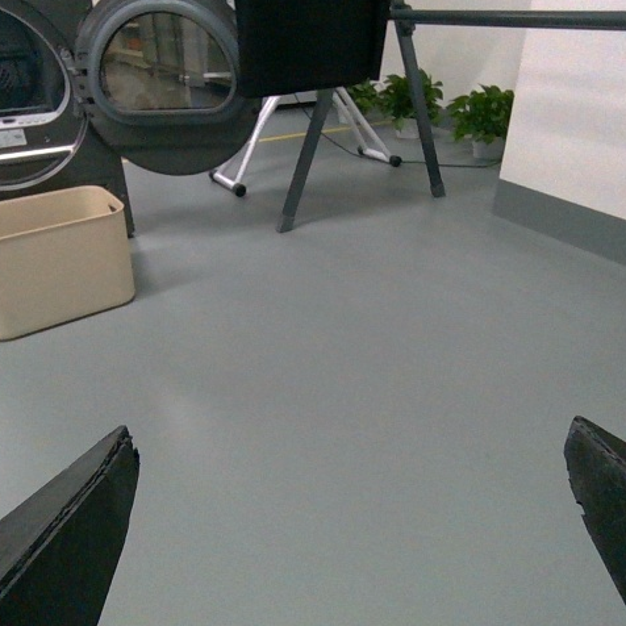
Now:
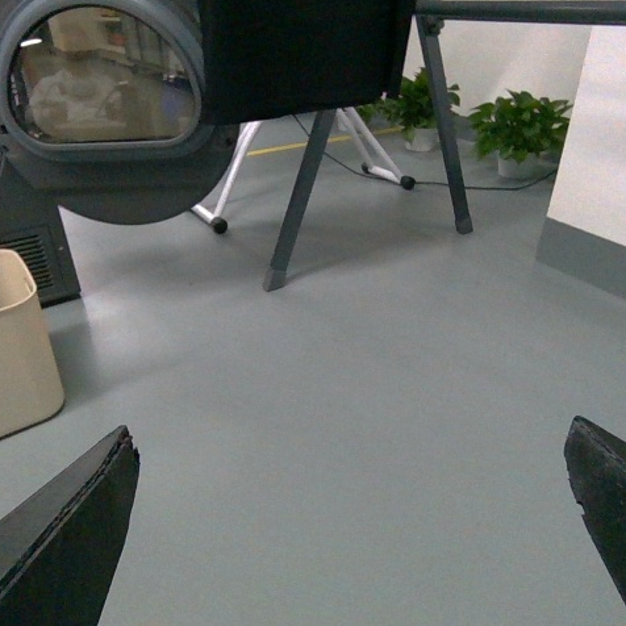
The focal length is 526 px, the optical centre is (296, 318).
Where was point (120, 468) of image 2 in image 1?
on the gripper
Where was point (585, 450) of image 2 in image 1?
on the gripper
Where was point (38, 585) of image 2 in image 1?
on the gripper
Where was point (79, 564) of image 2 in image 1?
on the gripper
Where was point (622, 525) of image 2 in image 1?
on the gripper
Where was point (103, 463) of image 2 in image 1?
on the gripper
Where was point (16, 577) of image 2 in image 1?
on the gripper
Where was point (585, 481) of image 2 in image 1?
on the gripper
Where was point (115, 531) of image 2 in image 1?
on the gripper
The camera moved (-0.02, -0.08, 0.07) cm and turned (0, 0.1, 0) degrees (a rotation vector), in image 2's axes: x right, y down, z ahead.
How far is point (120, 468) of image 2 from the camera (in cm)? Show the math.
Same point in image 1: it moves with the camera, so can't triangulate
Depth ≈ 9.2 cm
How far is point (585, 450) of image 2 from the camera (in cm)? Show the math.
Same point in image 1: it moves with the camera, so can't triangulate
Depth ≈ 9.3 cm
